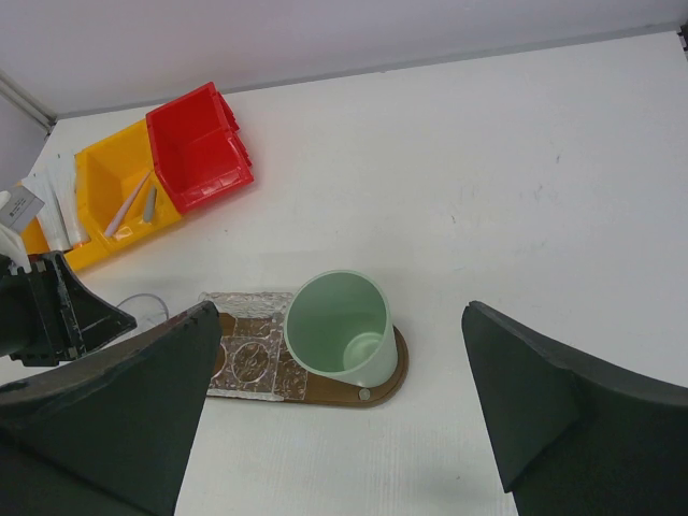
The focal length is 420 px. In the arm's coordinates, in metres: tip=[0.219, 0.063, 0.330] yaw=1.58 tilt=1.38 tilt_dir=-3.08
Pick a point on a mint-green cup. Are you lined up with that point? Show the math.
Mint-green cup: pixel (338, 325)
Going straight down, the gripper lands at: (425, 420)
Gap right in the picture ≈ -0.070 m
Gap up in the picture ≈ 0.081 m
Picture right, in the arm's axes = (cos(yaw), sin(yaw)) = (cos(1.58), sin(1.58)) = (-0.009, 1.000)
Picture up, in the arm's axes = (-sin(yaw), cos(yaw)) = (-1.000, -0.009)
Move = gap right × picture right + gap up × picture up = -0.070 × (-0.009, 1.000) + 0.081 × (-1.000, -0.009) = (-0.080, -0.071) m
Target = tip + move = (0.219, 0.063) + (-0.080, -0.071) = (0.139, -0.008) m
Distance to move = √((-0.080)² + (-0.071)²) = 0.107 m
Lined up (within 0.02 m)? 0.107 ≥ 0.02, so no
